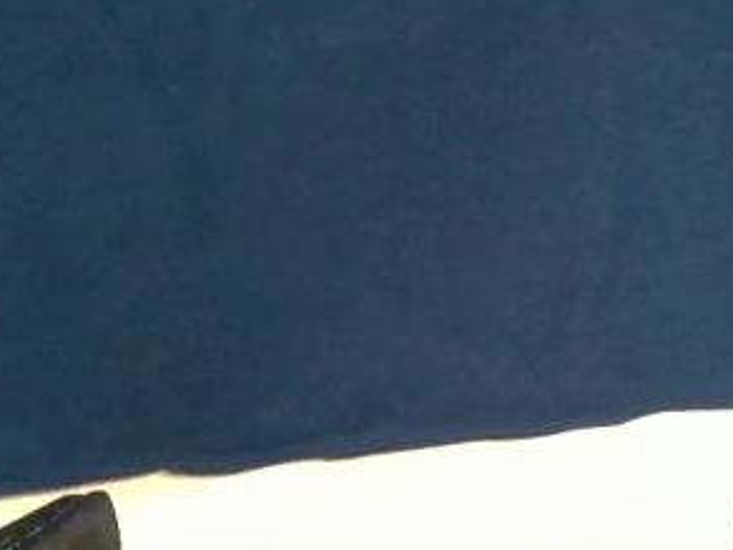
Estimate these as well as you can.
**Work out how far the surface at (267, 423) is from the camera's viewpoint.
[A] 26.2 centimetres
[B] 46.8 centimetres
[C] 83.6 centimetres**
A

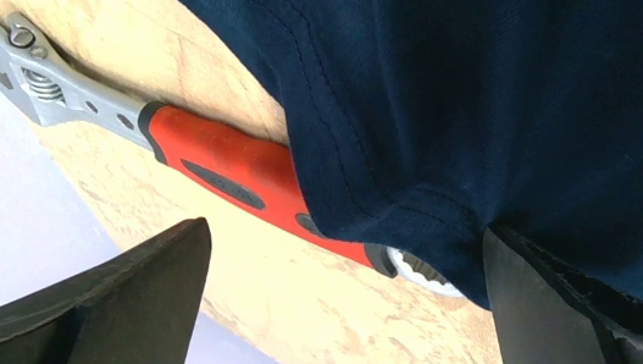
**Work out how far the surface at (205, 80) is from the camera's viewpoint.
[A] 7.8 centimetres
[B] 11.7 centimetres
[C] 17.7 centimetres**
C

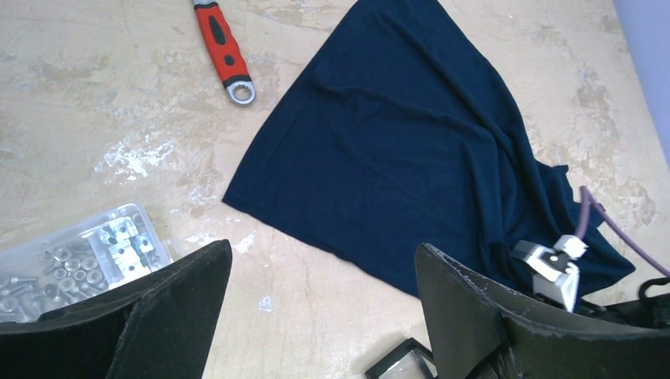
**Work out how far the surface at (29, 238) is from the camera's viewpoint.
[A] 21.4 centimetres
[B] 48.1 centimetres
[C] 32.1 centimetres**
C

